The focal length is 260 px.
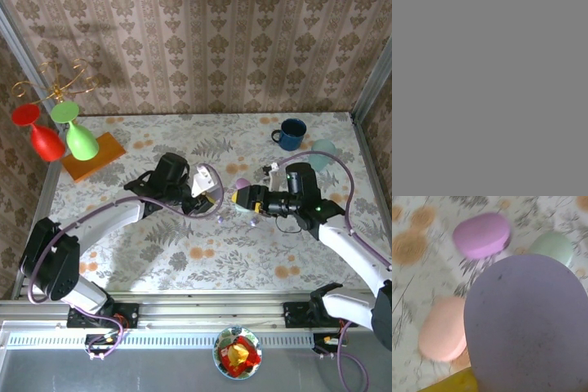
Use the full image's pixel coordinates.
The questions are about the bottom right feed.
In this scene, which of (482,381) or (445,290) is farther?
(445,290)

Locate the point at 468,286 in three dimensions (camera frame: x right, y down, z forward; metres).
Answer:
(-0.021, -0.008, 0.277)

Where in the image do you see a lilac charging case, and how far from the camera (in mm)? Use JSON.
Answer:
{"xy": [533, 347], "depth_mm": 75}

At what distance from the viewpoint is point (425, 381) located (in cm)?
25.2

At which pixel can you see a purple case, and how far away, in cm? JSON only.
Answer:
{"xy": [482, 236], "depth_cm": 26.4}

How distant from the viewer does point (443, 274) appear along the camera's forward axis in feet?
0.948

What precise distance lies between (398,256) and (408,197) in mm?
84

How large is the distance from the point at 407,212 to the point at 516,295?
0.294 metres

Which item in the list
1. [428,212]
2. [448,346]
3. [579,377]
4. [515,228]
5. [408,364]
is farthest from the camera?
[428,212]

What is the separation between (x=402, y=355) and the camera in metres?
0.266

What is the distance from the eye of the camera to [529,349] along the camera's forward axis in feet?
0.247

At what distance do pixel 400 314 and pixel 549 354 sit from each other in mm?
234

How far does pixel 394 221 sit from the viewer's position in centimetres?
33.1

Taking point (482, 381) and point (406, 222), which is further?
point (406, 222)

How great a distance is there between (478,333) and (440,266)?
22.3 centimetres

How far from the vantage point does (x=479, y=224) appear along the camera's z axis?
0.269m

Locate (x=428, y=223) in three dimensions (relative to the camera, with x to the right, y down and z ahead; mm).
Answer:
(-71, -84, 319)

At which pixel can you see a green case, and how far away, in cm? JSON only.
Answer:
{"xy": [552, 248], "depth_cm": 24.1}

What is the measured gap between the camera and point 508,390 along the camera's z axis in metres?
0.078

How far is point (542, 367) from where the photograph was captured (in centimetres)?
7.5

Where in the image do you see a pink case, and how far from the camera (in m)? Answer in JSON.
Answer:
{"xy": [442, 329], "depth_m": 0.237}
